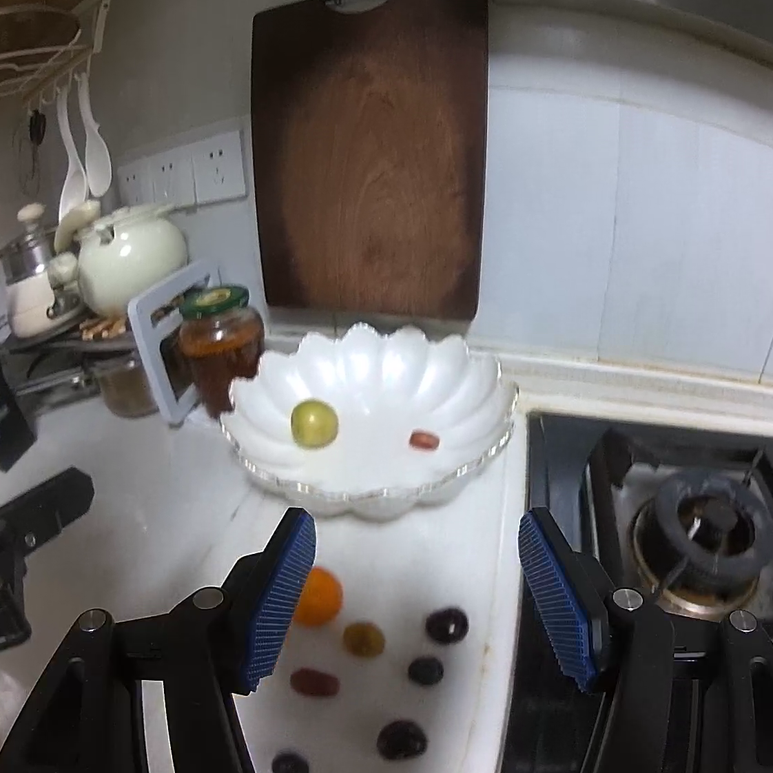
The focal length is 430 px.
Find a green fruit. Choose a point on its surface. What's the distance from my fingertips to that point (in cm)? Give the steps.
Where the fingertips would meet: at (420, 517), depth ≈ 12.9 cm
Green fruit: at (313, 419), depth ≈ 40.1 cm
Forward = object depth − fingertip depth = 40.1 − 12.9 = 27.2 cm
Right of the fingertips ≈ -10.1 cm
Down from the fingertips ≈ -1.8 cm
Total distance = √(forward² + right² + down²) = √(27.2² + (-10.1)² + (-1.8)²) = 29.1 cm
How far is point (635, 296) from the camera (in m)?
0.44
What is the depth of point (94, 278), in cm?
38.5
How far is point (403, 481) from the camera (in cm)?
38.1
